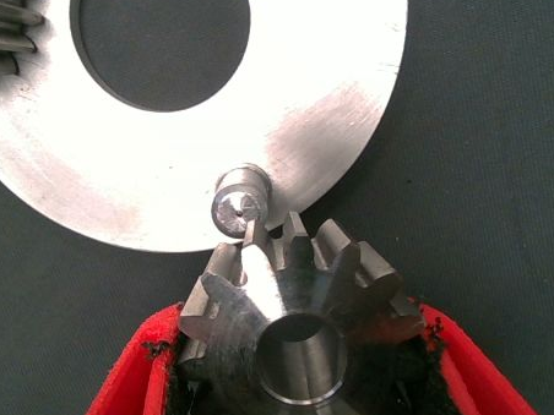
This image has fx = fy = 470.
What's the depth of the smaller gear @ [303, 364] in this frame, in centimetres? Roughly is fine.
8cm
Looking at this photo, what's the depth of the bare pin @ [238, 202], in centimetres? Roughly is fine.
11cm
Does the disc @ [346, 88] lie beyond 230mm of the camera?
no
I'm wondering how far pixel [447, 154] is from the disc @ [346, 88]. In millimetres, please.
41mm
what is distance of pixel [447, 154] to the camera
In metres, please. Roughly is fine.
0.15m
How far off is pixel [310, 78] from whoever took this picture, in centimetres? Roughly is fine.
13cm
